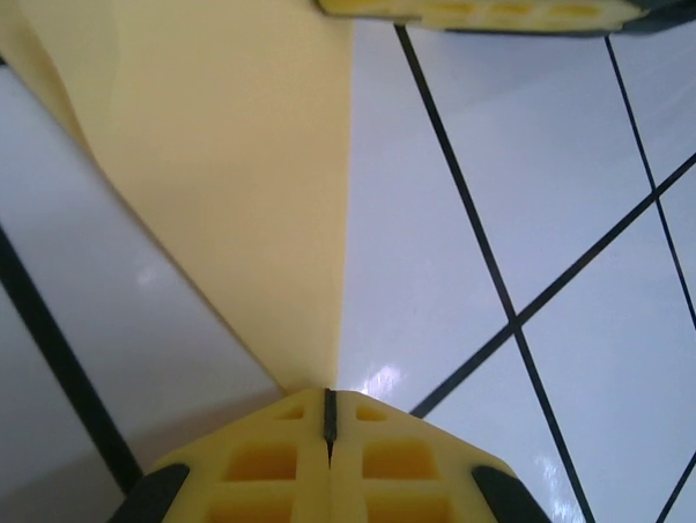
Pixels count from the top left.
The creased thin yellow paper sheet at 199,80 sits 7 cm from the gripper's fingertips.
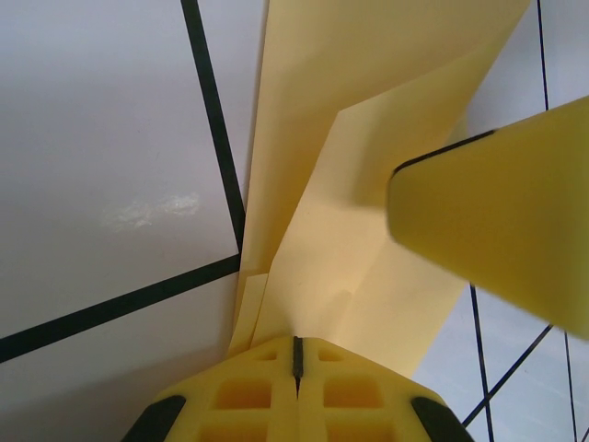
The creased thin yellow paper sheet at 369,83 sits 8 cm from the gripper's fingertips.
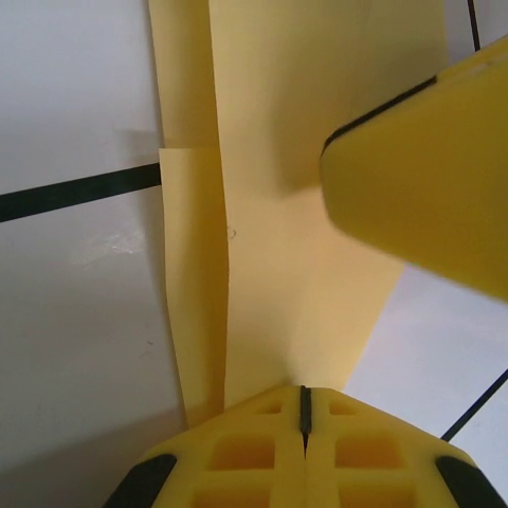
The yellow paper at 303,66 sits 8 cm from the gripper's fingertips.
